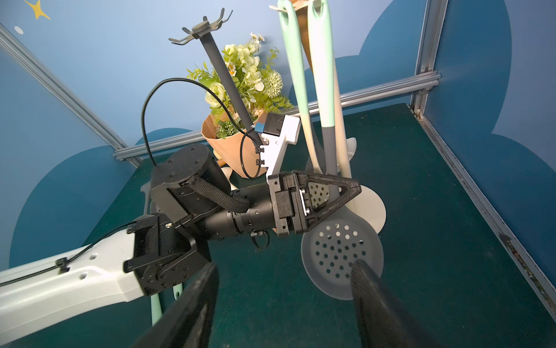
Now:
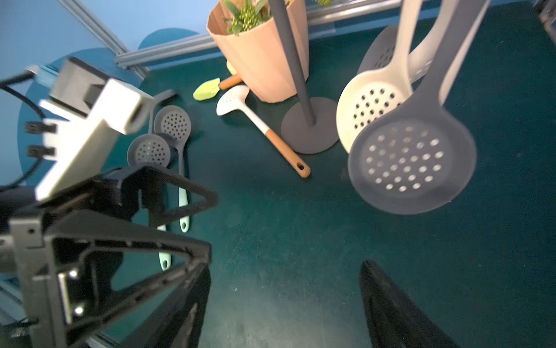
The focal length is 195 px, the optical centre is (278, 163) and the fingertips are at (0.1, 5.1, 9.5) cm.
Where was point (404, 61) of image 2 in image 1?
[317, 164]
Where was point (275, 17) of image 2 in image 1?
[246, 128]
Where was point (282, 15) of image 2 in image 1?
[251, 127]
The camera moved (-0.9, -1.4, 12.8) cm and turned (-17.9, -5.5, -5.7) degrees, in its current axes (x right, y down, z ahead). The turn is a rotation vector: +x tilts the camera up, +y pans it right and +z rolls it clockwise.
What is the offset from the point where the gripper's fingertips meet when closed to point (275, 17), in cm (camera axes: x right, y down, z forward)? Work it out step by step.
In image 1: (246, 128)
Lens distortion: small, but non-square pixels can throw off triangulation
Estimated depth: about 24.3 cm
Right of the camera: about -0.4 cm
Down from the camera: about -16.9 cm
From the fingertips = (right, down, depth) - fingertips = (-0.4, -16.9, 24.3) - (0.1, 5.1, 9.5) = (-0.5, -22.0, 14.8) cm
Is that point where the fingertips would close? no
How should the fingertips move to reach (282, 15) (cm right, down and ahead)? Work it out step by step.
In image 1: (251, 127)
Lens distortion: small, but non-square pixels can throw off triangulation
Estimated depth: about 24.0 cm
Right of the camera: about 0.5 cm
Down from the camera: about -16.9 cm
From the fingertips = (right, down, depth) - fingertips = (0.5, -16.9, 24.0) - (0.1, 5.1, 9.5) = (0.4, -22.0, 14.5) cm
Is that point where the fingertips would close? no
